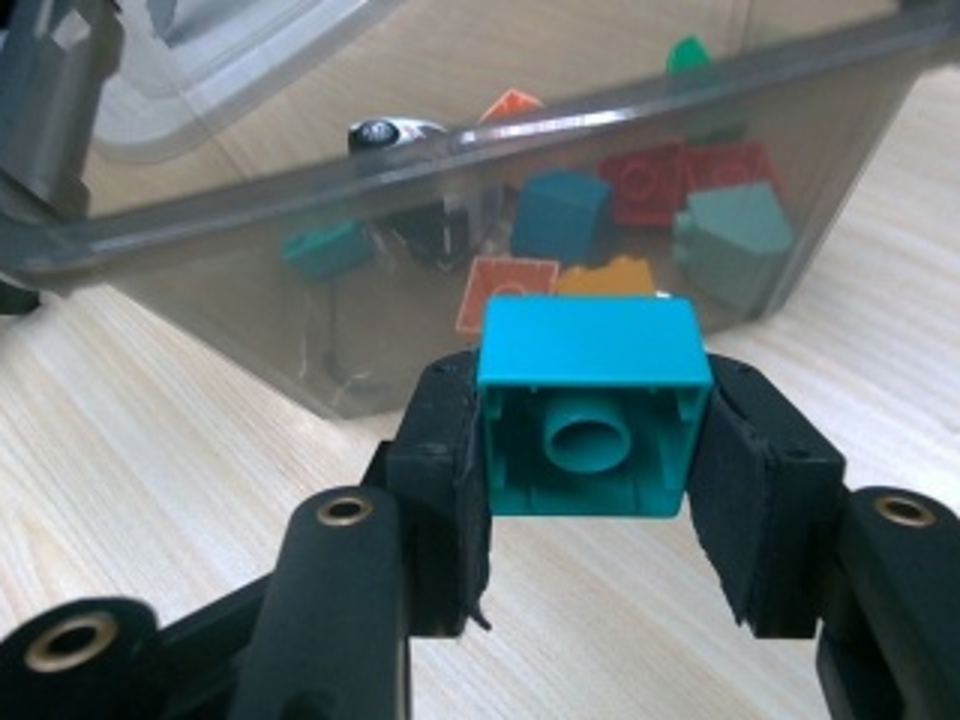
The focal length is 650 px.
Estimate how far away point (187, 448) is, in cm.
25.2
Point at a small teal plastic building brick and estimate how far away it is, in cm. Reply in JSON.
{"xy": [595, 376], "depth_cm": 8.6}
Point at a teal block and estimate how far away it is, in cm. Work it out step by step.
Position in the image: (331, 250)
Edge pixels: (291, 265), (365, 240)
Size in the image = √((365 - 291)² + (265 - 240)²) = 78 px
Physical size ≈ 1.9 cm
Distance from the camera = focal length × physical size / size in the image = 650 × 1.9 / 78 = 15.8 cm
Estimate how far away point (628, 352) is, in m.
0.090
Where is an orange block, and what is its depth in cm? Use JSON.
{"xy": [625, 277], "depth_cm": 19.1}
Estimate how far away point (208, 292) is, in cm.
15.8
